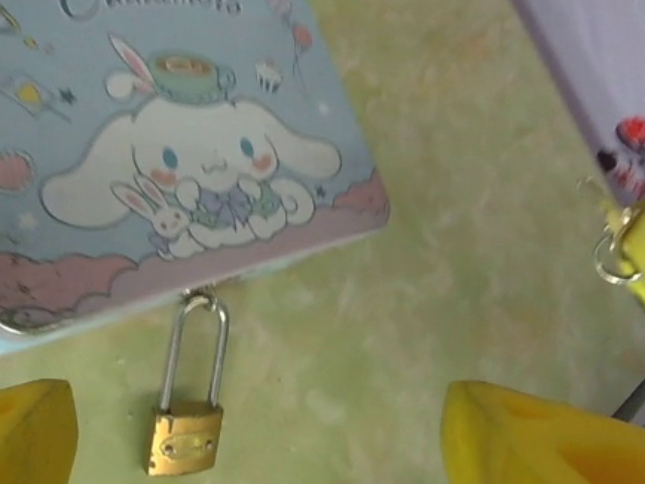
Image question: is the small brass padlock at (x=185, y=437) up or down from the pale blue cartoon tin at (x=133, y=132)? Down.
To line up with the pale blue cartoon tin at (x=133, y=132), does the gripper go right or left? Left.
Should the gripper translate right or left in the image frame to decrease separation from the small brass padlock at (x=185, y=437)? Left.
